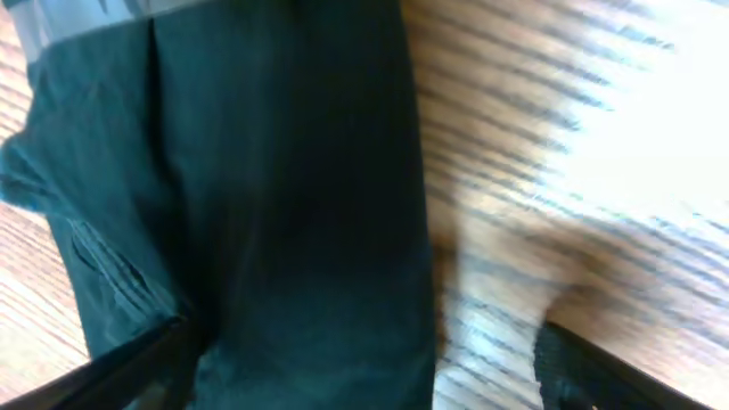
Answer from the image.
1. Range to the dark cloth seen at [285, 194], in centimeters? Round it.
~10cm
2. What horizontal-and-vertical displacement aligns the gripper with the dark cloth seen at [285, 194], in centimeters? Round it.
left 2cm / up 3cm
